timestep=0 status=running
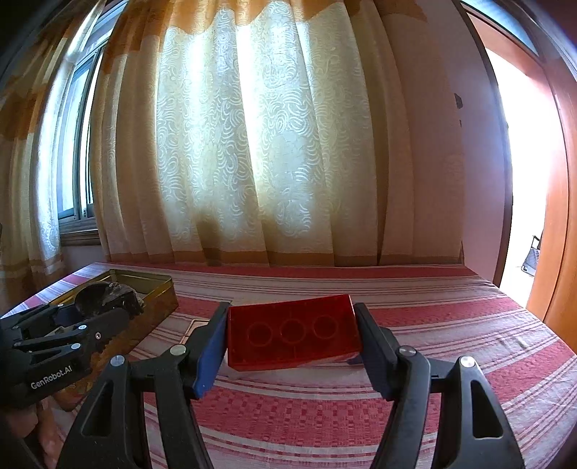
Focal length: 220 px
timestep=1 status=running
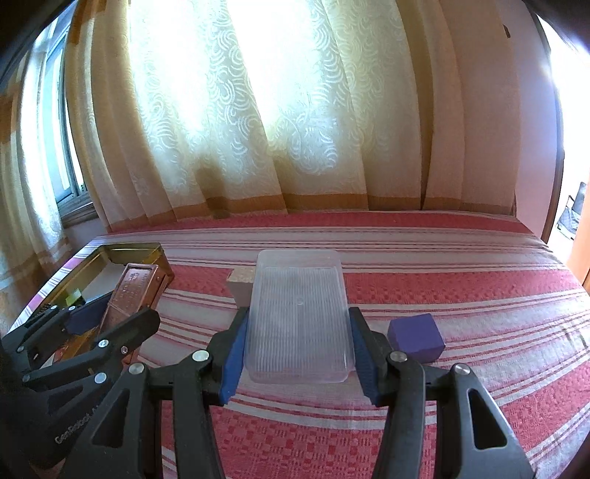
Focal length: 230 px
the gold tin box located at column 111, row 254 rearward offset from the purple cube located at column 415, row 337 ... 0.165 m
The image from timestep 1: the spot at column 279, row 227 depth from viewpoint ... 0.384 m
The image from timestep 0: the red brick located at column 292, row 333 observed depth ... 0.100 m
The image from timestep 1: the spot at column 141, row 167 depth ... 0.383 m
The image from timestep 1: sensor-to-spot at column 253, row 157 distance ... 0.360 m
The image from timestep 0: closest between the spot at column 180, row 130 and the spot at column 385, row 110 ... The spot at column 385, row 110
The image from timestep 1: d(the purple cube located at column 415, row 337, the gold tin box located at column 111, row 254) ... 0.469 m
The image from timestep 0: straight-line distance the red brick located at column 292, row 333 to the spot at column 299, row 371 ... 0.147 m
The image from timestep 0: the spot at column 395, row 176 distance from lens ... 0.417 m
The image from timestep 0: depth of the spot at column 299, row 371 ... 0.213 m
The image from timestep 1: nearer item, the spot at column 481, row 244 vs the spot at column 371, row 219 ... The spot at column 481, row 244
